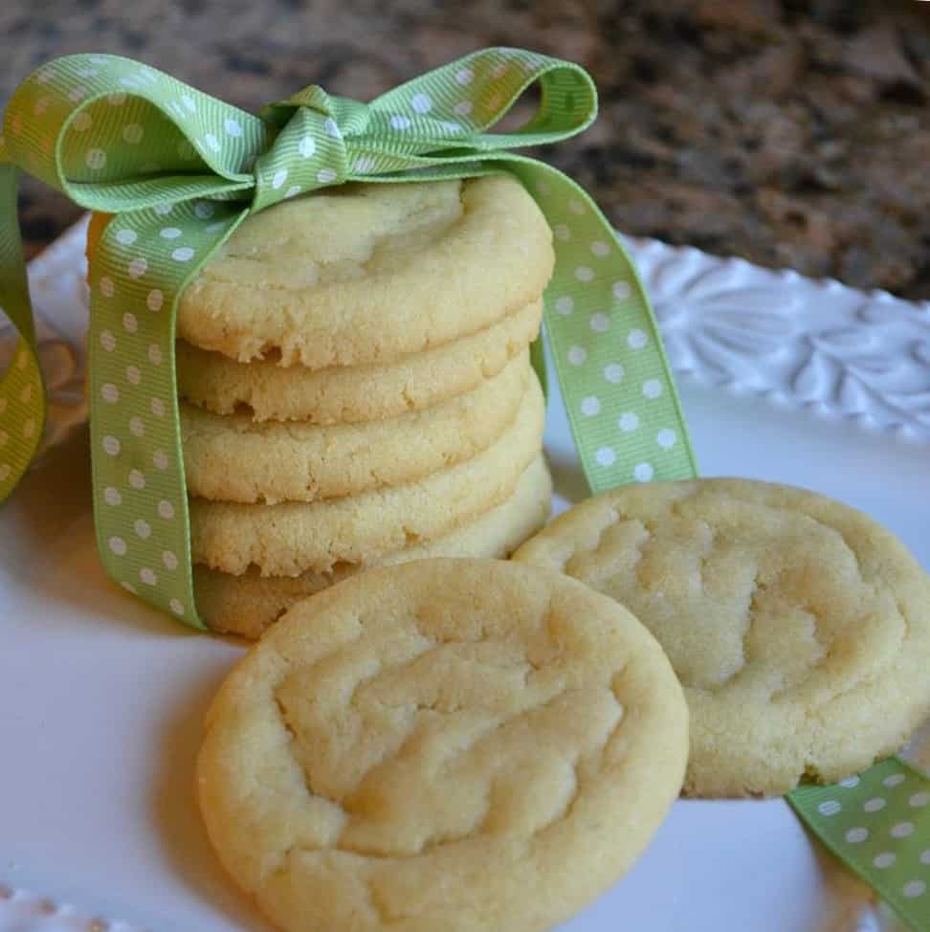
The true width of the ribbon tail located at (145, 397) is 14mm.
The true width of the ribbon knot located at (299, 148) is 18mm.
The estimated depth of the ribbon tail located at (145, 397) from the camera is 359mm.
